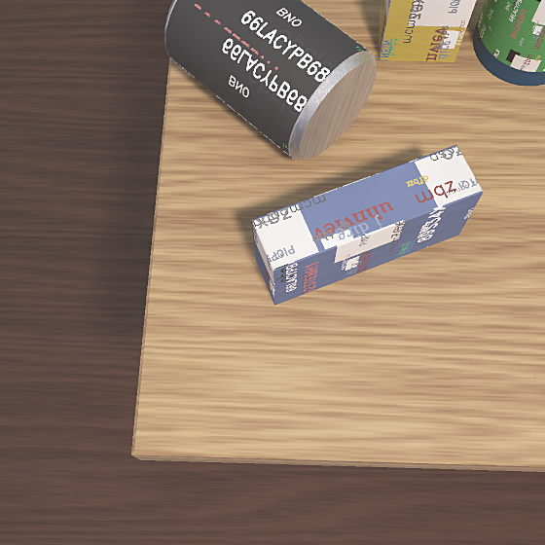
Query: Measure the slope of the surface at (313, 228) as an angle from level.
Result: 0 degrees
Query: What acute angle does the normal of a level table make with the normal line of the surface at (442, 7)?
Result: 90 degrees
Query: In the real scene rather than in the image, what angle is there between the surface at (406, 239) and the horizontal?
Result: 90 degrees
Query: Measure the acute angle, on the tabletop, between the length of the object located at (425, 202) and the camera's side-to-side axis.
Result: 22 degrees
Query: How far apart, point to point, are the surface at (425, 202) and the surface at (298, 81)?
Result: 9.4 centimetres
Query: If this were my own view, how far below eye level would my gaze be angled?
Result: 69 degrees
